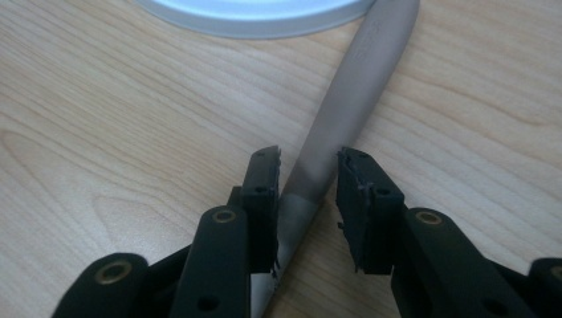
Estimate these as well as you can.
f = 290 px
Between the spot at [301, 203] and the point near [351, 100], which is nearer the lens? the spot at [301, 203]
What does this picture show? It shows a black two-fingered gripper open around a slim grey-brown utensil on a light wood-grain surface, with the edge of a pale round object at the top.
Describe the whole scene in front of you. A long, slim grey-brown utensil, possibly a knife, lies diagonally on a light wood-grain surface, passing between the two black jaws of my gripper. At the top, the rounded edge of a pale bluish-white object, perhaps a plate or lid, is partly in view.
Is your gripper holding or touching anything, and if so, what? It doesn't appear to be holding anything; its jaws are open around a utensil.
